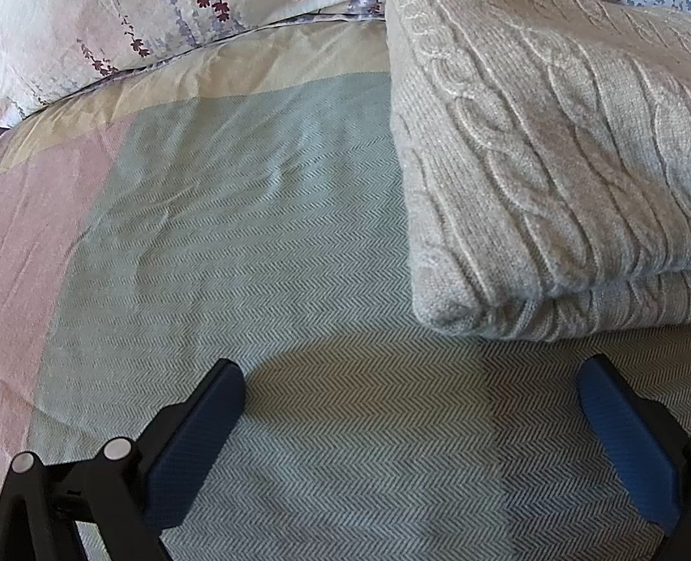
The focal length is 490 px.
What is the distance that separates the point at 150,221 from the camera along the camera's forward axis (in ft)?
0.608

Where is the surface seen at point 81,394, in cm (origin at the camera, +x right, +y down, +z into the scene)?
(-10.1, 4.1, 14.0)

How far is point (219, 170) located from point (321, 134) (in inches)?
1.94

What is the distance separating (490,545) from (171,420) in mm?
86

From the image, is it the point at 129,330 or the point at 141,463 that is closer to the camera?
the point at 141,463

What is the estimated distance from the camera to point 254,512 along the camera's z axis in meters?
0.113

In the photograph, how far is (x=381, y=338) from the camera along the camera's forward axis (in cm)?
13.8

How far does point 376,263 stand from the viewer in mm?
154

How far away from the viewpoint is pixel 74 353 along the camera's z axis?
0.495ft

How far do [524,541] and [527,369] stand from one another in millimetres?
53

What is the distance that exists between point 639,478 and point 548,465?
0.142 ft

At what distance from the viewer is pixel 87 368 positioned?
146 millimetres

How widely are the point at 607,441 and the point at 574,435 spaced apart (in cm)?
2.8

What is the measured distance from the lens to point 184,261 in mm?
168

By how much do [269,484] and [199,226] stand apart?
107 millimetres

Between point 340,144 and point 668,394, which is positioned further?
point 340,144

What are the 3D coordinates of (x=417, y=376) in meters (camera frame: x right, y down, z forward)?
(0.021, 0.029, 0.129)

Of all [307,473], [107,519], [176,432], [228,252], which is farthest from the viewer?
[228,252]

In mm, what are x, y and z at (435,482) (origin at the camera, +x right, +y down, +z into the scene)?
(23, 56, 111)

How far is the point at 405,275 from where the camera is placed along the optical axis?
150 mm

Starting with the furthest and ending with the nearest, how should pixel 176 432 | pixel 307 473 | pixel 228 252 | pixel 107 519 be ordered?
pixel 228 252 → pixel 307 473 → pixel 176 432 → pixel 107 519

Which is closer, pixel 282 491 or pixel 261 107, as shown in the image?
pixel 282 491

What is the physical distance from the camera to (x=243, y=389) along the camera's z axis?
0.400 ft
